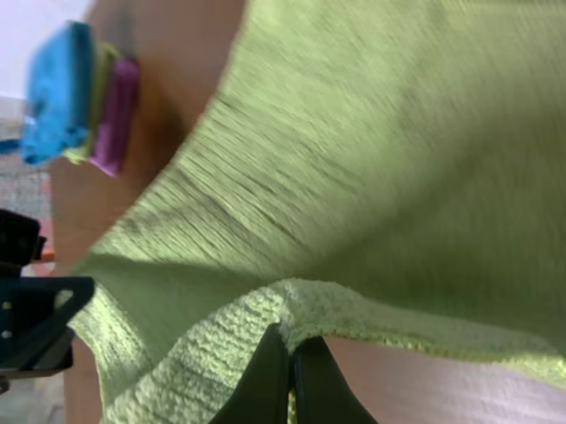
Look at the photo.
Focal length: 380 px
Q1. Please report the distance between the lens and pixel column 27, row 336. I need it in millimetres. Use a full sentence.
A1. Pixel column 27, row 336 appears at a camera distance of 260 millimetres.

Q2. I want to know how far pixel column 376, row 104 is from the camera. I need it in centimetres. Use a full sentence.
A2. The depth of pixel column 376, row 104 is 21 centimetres.

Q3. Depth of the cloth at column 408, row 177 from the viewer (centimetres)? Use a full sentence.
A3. The camera is separated from the cloth at column 408, row 177 by 19 centimetres.

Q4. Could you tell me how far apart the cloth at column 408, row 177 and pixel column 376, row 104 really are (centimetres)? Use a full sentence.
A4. A string stretched from the cloth at column 408, row 177 to pixel column 376, row 104 would measure 5 centimetres.

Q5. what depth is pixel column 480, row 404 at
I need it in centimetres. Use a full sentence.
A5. The depth of pixel column 480, row 404 is 18 centimetres.

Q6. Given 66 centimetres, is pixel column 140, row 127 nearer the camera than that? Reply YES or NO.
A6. YES

